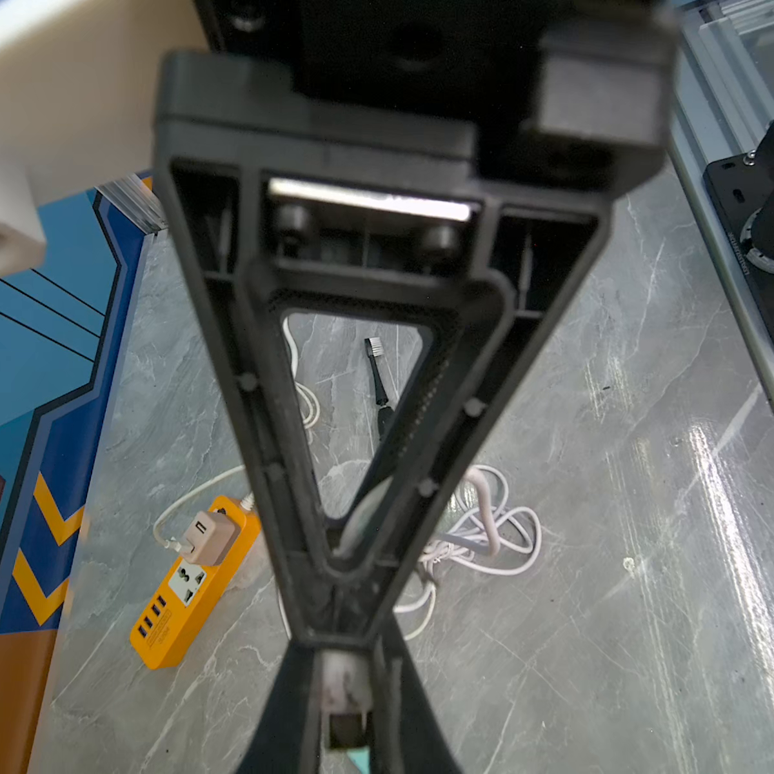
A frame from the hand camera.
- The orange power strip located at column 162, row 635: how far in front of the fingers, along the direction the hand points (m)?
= 0.209
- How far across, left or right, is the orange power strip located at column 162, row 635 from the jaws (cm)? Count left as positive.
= 18.1
